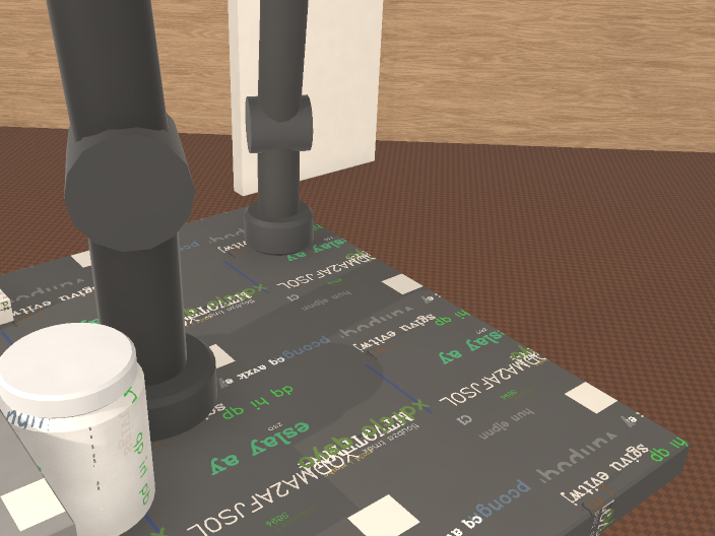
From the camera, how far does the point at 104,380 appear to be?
43.8cm

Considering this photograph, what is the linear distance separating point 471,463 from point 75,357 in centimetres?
26.4

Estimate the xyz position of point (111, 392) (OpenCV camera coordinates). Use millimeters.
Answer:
(-131, 66, 440)

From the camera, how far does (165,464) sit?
0.541m

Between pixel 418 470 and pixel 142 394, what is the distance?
19.0 centimetres

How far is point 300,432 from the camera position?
0.574 m

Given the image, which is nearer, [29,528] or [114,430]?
[29,528]

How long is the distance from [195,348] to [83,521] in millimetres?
163

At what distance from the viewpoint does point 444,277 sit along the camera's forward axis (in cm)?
267.4

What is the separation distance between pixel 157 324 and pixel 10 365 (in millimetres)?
110

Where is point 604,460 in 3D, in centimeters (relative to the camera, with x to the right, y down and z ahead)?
(16.6, 13.0, 56.4)

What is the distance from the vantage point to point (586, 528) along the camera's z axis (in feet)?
1.719

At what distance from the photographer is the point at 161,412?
1.791ft

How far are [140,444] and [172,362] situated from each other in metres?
0.095

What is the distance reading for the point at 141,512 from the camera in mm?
489

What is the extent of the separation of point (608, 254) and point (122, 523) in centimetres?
259.7

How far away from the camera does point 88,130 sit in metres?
0.471

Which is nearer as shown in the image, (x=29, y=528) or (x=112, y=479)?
(x=29, y=528)

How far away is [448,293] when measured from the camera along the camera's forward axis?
2.584 meters

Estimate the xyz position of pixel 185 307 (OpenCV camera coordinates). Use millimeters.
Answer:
(-148, 34, 713)
